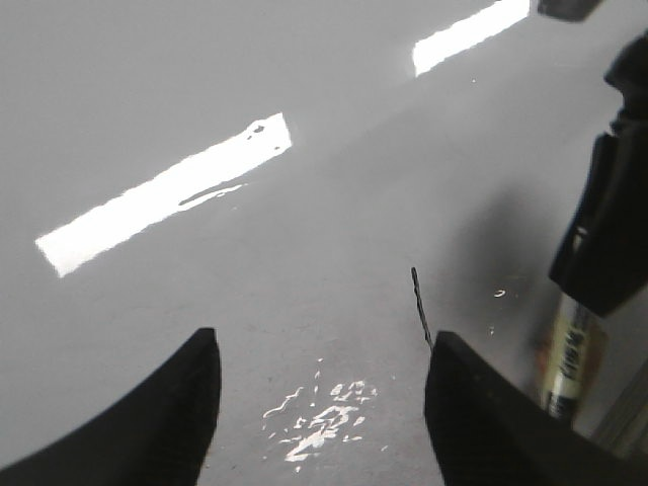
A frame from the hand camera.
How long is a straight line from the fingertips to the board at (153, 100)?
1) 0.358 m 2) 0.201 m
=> 2)
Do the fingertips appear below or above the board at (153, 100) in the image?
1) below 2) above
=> 1)
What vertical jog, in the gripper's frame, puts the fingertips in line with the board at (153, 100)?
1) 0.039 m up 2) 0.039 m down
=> 1)
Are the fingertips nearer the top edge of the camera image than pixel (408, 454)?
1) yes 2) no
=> 1)
